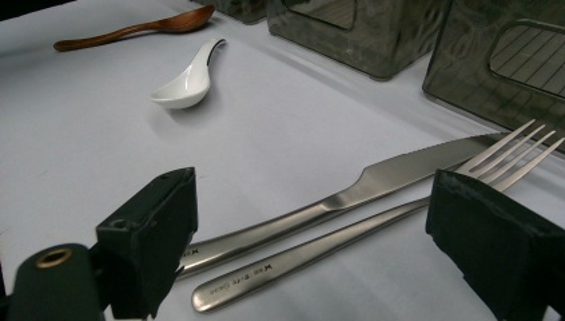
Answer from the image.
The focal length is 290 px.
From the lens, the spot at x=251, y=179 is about 18 cm away.
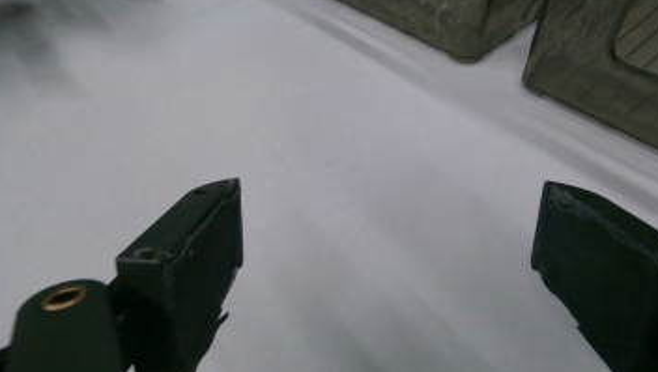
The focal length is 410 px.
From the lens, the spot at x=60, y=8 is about 33 cm away.
